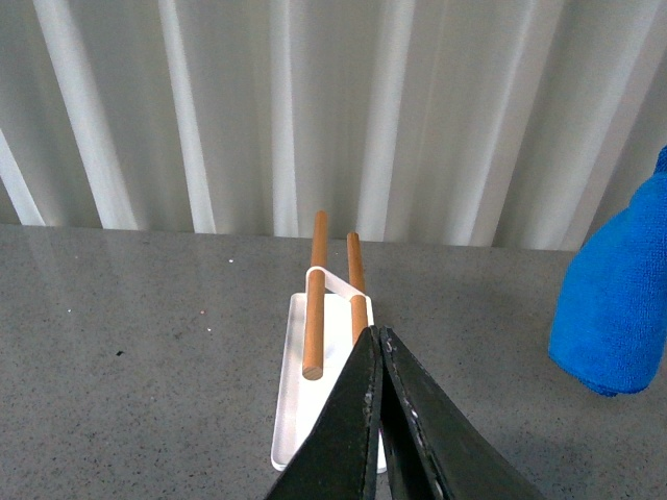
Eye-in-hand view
In camera coordinates, the point at x=117, y=429 has a depth of 38.8 centimetres.
The direct distance between the point at x=117, y=429 and the white tray located at x=294, y=407 works out to 16.7 centimetres.
The point at x=471, y=333 sits 52.5 centimetres from the camera.
Measured from the camera, the closer of the point at x=163, y=482 and the white tray located at x=294, y=407 is the point at x=163, y=482.
